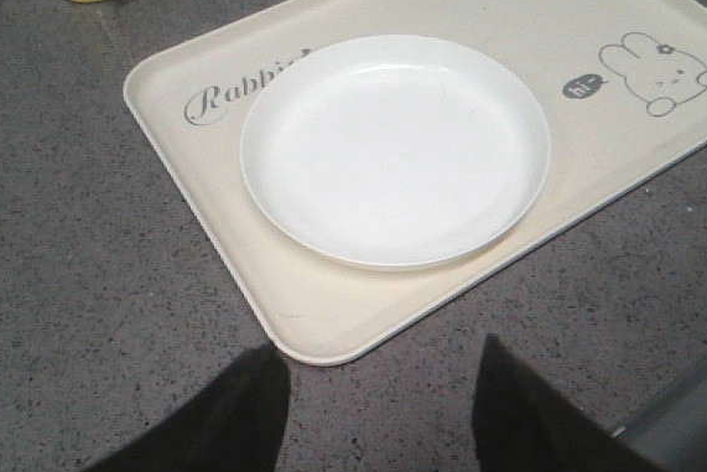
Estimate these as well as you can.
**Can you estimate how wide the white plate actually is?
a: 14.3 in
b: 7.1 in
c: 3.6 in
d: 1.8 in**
b: 7.1 in

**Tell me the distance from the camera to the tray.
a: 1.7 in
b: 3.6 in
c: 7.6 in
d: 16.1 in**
d: 16.1 in

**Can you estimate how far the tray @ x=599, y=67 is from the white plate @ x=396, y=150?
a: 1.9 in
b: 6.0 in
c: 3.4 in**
b: 6.0 in

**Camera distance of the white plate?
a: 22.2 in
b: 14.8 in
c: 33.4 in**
b: 14.8 in

